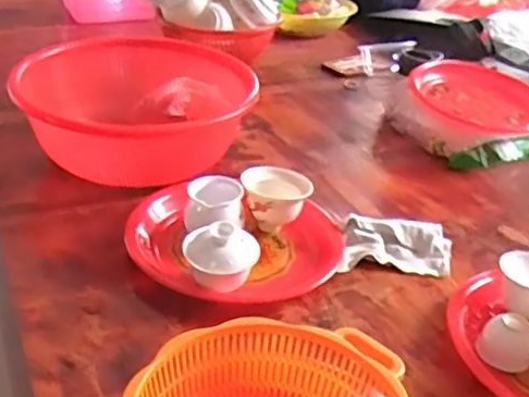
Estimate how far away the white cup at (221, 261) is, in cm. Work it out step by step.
Opposite edges: (182, 256), (260, 256)
Real span ≈ 8.5 cm
Span in the image = 260 - 182 = 78 px
Focal length ≈ 640 px
Distance = focal length × real span / span in the image = 640 × 8.5 / 78 = 69.7 cm
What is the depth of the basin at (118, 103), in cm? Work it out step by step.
Opposite edges: (6, 89), (260, 89)
Real span ≈ 38.7 cm
Span in the image = 260 - 6 = 254 px
Distance = focal length × real span / span in the image = 640 × 38.7 / 254 = 97.5 cm
